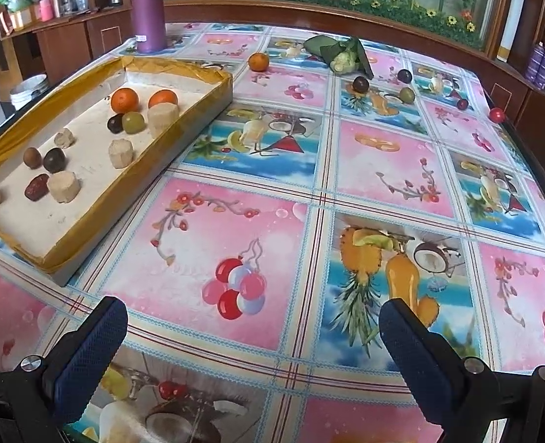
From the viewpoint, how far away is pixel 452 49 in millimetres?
1020

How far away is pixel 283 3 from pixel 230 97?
3.553 ft

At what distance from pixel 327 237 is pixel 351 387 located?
0.370ft

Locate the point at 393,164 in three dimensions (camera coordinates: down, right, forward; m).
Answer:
(-0.059, 0.128, 0.297)

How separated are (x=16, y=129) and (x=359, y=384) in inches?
15.55

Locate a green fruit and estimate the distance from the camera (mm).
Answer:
(406, 93), 402 mm

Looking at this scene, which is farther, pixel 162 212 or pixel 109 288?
pixel 162 212

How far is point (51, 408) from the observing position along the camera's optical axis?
48mm

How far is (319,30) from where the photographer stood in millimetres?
1123

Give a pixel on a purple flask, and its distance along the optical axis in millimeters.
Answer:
(147,0), 418 millimeters

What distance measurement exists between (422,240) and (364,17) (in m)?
1.232

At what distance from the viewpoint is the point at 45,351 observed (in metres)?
0.137

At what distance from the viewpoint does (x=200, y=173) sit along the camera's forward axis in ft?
0.863

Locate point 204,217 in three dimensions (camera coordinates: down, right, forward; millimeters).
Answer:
(-3, -52, 230)

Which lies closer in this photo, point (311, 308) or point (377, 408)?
point (377, 408)

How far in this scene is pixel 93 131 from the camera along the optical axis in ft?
0.974

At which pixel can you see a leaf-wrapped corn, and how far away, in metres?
(344, 55), 0.429 metres

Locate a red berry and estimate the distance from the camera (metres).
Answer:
(497,114), 0.415 metres

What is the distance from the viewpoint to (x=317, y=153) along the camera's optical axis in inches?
11.68

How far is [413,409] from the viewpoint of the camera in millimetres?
141

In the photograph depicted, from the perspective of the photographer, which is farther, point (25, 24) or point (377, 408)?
point (25, 24)
